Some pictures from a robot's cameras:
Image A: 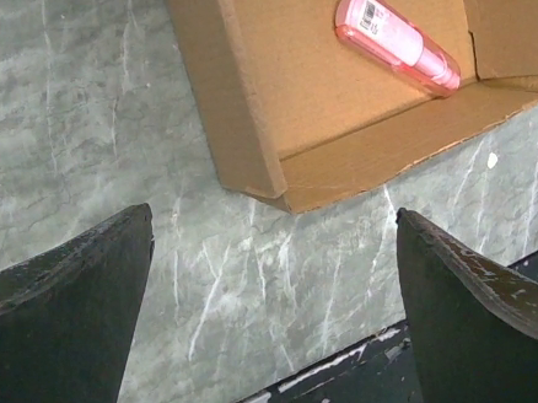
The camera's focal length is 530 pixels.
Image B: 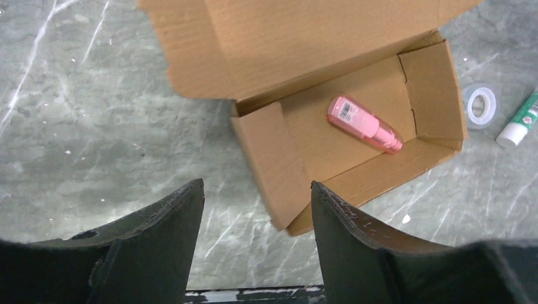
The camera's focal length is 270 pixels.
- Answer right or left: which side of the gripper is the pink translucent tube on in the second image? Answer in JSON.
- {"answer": "right"}
